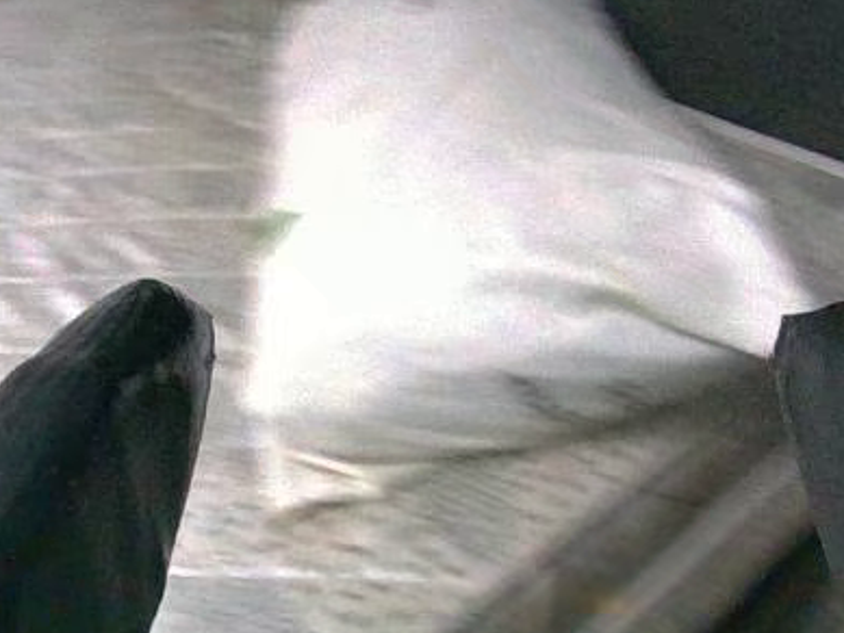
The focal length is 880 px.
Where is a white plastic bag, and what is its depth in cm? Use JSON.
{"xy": [515, 259], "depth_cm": 50.2}
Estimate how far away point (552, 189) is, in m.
0.529
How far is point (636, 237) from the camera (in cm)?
50.4
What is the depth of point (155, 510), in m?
0.084
